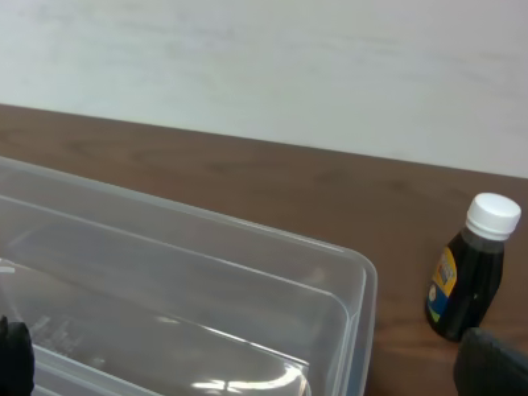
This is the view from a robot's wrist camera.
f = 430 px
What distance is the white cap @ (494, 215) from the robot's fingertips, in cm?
The fingertips are 24.5 cm from the white cap @ (494, 215).

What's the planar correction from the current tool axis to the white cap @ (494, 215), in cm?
The in-plane displacement from the gripper axis to the white cap @ (494, 215) amounts to 16.1 cm to the right and 5.0 cm down.

